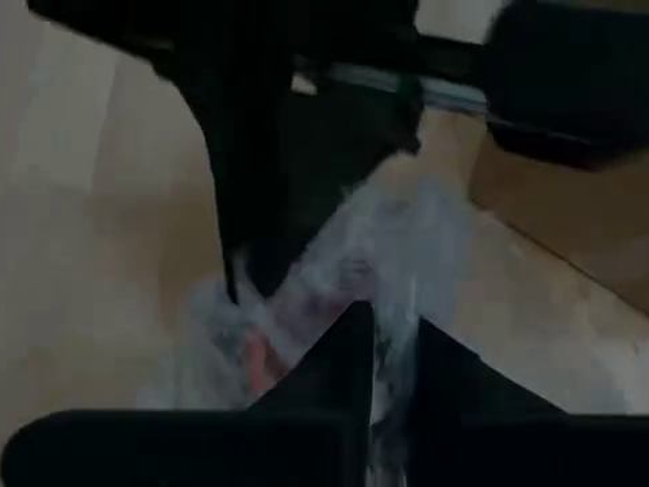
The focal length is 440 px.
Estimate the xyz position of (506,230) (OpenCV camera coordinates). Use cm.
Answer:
(14.9, -1.0, 35.6)

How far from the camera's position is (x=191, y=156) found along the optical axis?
273mm

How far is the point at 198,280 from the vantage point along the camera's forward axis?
0.25 meters

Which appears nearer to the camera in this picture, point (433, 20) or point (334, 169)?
point (334, 169)

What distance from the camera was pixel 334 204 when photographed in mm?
141

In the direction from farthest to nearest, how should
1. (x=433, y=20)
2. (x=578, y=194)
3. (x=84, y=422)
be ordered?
(x=433, y=20) → (x=578, y=194) → (x=84, y=422)

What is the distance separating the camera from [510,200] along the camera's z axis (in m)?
0.33

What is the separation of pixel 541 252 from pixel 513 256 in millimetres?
33

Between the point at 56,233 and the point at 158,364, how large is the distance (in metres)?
0.09

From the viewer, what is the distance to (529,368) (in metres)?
0.32

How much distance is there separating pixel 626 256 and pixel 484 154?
13.2 cm

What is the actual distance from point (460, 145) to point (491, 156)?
0.03 meters

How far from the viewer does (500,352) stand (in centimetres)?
31.9

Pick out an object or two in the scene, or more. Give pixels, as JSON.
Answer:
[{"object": "bubble wrap", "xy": [388, 300]}]

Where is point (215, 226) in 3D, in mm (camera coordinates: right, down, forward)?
(-65, -10, 266)

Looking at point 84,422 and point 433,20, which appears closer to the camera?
point 84,422

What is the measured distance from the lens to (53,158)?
24.4cm

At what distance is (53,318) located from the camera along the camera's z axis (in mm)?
221
